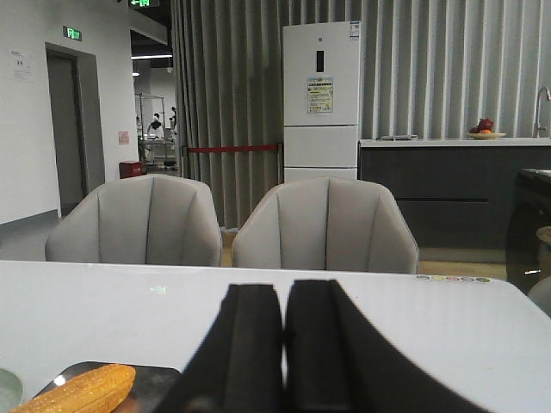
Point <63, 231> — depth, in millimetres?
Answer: I'd estimate 1183 mm.
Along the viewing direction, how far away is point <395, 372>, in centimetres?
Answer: 7 cm, roughly.
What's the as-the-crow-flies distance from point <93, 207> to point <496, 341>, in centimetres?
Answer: It's about 107 cm.
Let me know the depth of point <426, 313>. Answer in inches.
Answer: I'd say 27 in.
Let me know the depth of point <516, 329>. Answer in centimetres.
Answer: I'd estimate 64 cm.
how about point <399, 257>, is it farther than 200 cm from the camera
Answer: No.
